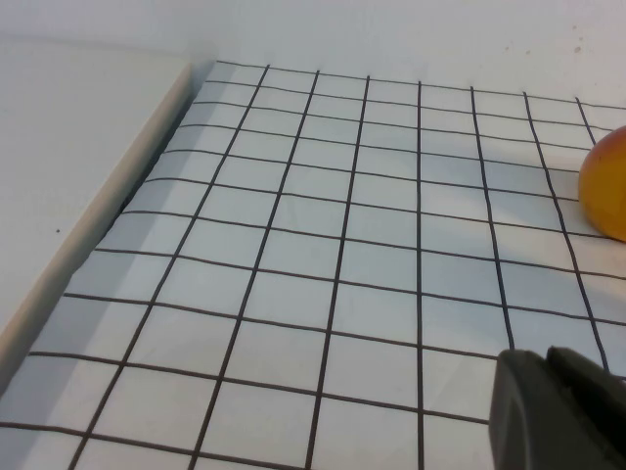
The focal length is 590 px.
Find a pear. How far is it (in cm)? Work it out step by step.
Location: (606, 191)
Edges: (602, 138), (602, 234)
Size in the image = 234 - 138 = 96 px
Real size ≈ 5.8 cm
Distance = focal length × real size / size in the image = 590 × 5.8 / 96 = 35.6 cm
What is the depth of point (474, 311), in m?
0.305
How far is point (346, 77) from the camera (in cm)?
50.1
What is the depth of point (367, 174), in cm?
39.5
